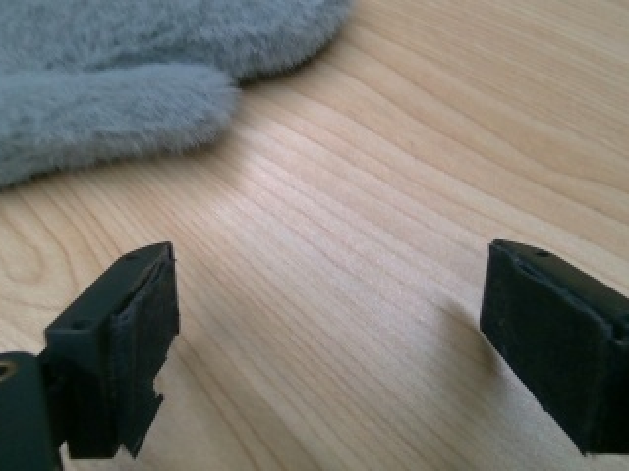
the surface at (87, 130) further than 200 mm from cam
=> No
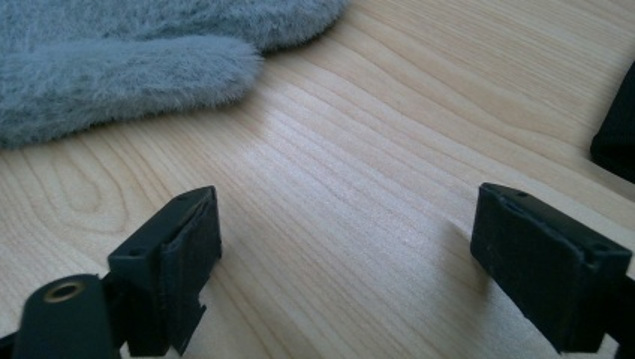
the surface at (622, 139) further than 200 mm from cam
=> No
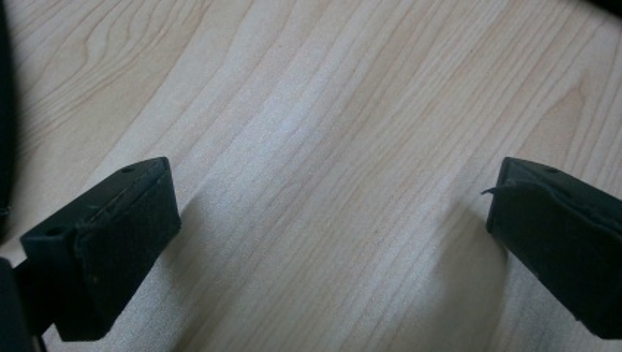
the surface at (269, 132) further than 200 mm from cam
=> No
